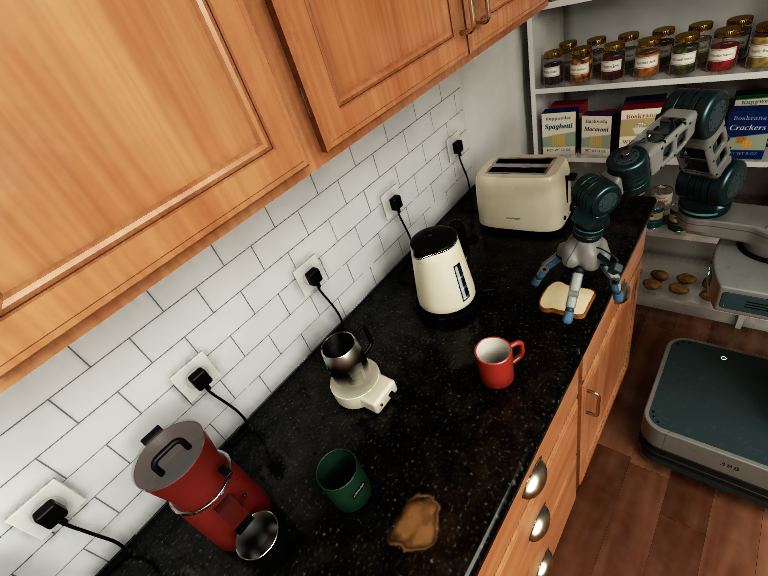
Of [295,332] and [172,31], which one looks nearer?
[172,31]

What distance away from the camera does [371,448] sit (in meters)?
0.876

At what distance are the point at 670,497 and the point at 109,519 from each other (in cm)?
168.9

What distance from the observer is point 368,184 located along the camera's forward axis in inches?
46.72

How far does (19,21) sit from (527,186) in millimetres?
1106

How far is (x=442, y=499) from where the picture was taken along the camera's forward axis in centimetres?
75.7

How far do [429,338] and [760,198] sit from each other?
1.742 metres

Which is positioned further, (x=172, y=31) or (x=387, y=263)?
(x=387, y=263)

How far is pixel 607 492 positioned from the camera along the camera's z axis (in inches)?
59.49

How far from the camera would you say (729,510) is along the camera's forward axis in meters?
1.373

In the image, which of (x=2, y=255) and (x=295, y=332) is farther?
(x=295, y=332)

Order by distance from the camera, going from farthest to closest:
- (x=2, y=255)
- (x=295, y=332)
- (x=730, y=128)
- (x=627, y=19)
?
(x=627, y=19) > (x=730, y=128) > (x=295, y=332) > (x=2, y=255)

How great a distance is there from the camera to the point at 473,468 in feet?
2.575

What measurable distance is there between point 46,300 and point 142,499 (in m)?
0.665

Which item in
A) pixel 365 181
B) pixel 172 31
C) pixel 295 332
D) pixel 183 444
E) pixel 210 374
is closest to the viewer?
pixel 172 31

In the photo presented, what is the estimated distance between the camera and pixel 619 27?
170.3 centimetres

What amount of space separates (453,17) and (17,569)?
4.155 feet

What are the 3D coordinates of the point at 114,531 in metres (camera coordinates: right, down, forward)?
(-0.546, 0.493, 0.840)

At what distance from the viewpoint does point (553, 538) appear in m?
1.241

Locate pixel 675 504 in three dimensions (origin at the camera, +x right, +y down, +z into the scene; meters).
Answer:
(1.004, 0.745, 1.427)

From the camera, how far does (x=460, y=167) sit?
60.74 inches

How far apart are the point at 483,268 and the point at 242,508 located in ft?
2.840

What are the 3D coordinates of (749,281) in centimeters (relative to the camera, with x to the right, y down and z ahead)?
(86.7, -1.5, 98.3)
